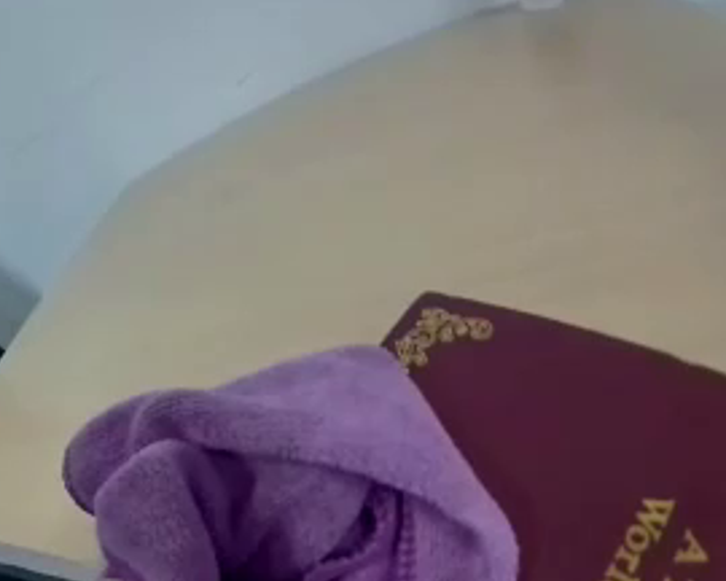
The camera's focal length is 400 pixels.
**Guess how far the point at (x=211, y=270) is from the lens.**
14.0 inches

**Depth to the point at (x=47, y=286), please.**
38.4 inches

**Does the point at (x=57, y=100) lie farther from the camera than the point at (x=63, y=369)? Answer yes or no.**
yes

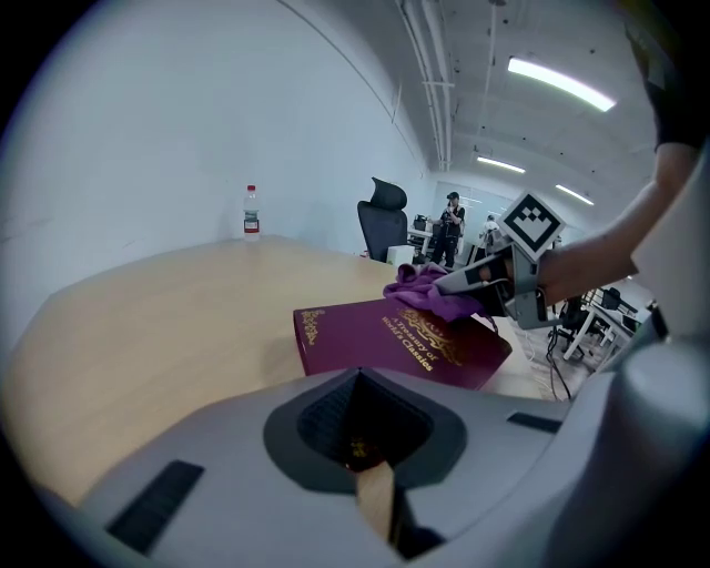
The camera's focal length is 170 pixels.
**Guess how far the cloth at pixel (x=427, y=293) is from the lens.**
8.8 inches

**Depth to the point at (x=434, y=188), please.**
166.0 inches

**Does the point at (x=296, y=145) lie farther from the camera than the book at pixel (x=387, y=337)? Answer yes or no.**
yes

